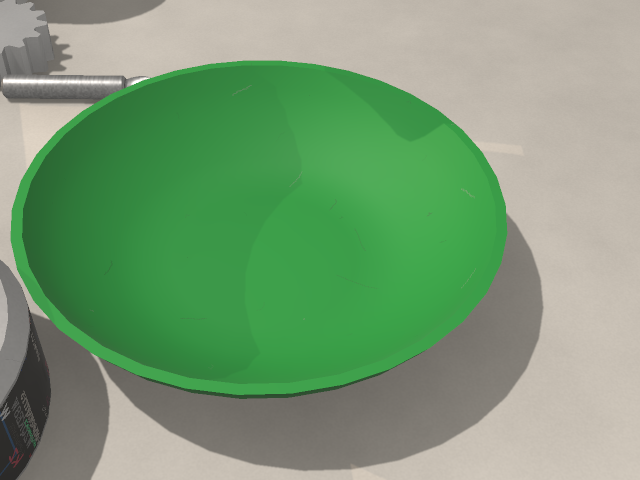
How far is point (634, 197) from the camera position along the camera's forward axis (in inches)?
11.30

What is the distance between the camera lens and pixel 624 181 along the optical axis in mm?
293

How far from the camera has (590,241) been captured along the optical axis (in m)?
0.27

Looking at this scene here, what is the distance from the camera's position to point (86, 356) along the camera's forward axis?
23.0 cm

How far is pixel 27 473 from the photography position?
0.20 meters

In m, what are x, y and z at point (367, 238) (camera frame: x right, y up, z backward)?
(0.015, 0.000, -0.262)

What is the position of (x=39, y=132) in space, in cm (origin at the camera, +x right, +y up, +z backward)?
(-10.2, 3.9, -30.1)

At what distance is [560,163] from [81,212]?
0.17 m

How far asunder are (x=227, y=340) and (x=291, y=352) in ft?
0.06

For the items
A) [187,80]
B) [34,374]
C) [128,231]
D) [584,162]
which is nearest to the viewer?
[34,374]

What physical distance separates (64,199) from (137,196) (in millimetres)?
26

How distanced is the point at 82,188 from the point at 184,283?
0.04m

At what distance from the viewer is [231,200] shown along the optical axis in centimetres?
27.2

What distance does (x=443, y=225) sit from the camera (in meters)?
0.25

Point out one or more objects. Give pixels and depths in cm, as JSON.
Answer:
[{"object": "bowl", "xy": [258, 228], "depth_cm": 26.3}]

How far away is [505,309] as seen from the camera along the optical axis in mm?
248

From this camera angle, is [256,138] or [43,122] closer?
[256,138]

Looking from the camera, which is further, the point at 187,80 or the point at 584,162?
the point at 584,162
